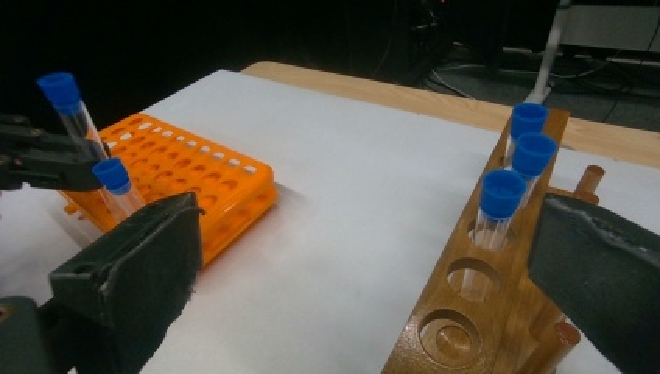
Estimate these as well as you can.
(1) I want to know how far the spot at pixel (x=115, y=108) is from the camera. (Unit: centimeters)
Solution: 105.3cm.
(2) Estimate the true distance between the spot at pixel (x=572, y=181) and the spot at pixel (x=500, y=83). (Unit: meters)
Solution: 1.635m.
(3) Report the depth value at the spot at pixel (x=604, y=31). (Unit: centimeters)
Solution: 129.4cm.
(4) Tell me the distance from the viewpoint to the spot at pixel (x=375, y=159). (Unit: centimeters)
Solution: 36.4cm.
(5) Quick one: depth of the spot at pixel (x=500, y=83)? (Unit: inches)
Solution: 67.3in.
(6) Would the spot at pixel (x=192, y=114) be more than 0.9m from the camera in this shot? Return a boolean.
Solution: False
